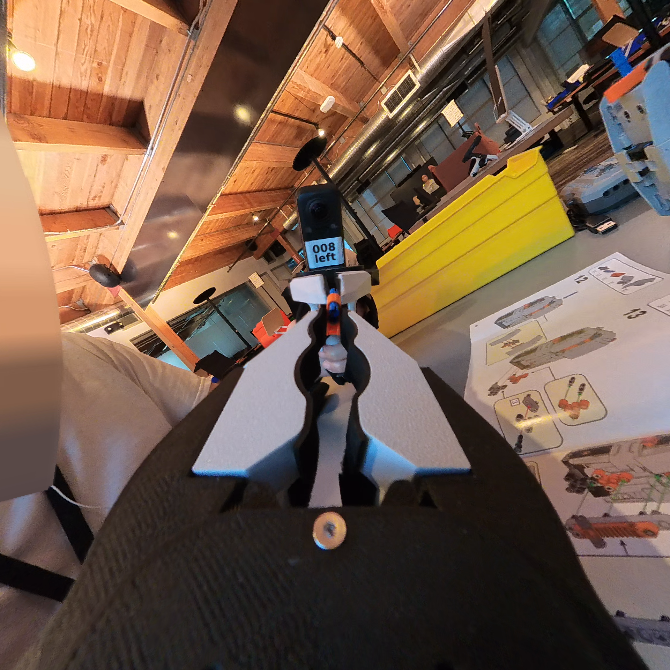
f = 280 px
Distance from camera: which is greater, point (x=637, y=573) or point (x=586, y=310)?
Point (x=586, y=310).

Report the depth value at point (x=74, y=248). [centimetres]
Approximately 384.9 centimeters.

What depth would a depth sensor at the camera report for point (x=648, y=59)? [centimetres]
Approximately 16.1 centimeters.

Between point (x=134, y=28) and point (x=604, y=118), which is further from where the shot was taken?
Point (x=134, y=28).

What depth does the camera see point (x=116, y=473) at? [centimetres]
Approximately 31.5 centimeters.

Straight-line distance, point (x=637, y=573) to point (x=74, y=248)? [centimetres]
Approximately 539.9 centimeters.

